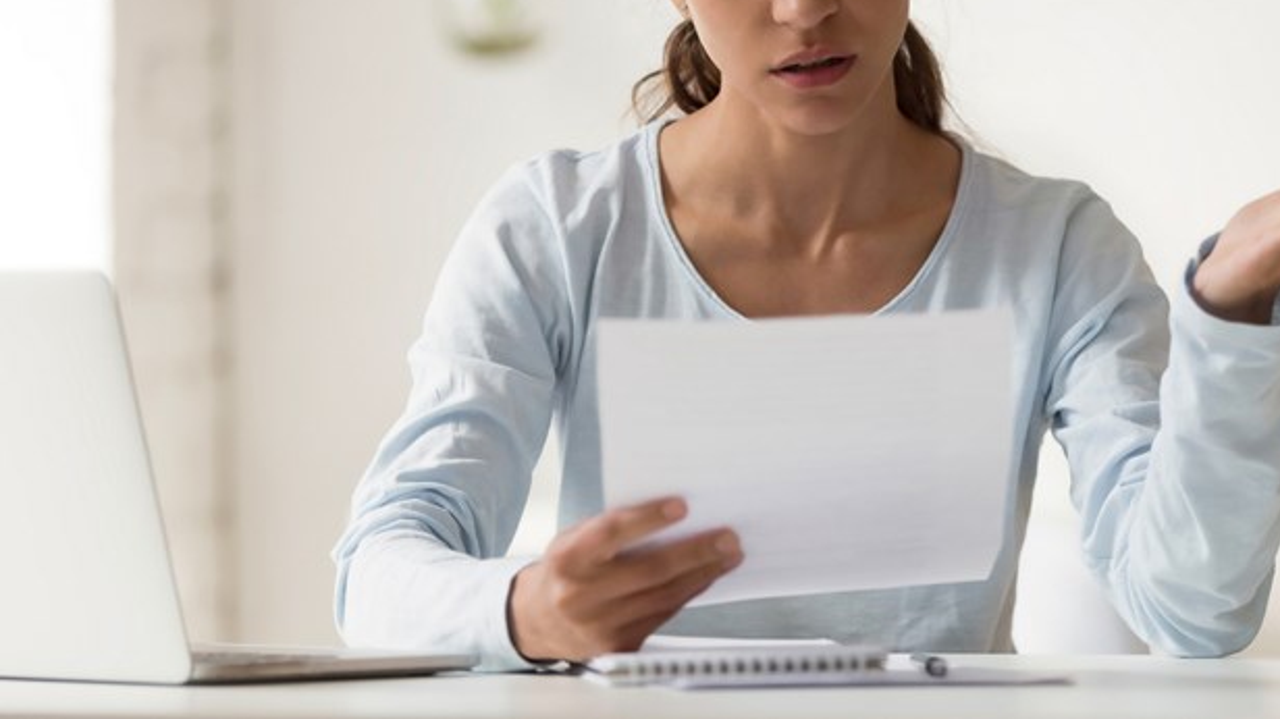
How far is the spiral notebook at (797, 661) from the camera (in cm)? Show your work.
Edge pixels: (586, 676), (1066, 676)
True size ≈ 23.0 cm
Size in the image = 1066 - 586 = 480 px
Focal length ≈ 4470 px
Distance = focal length · true size / size in the image = 4470 · 23.0 / 480 = 214.2 cm
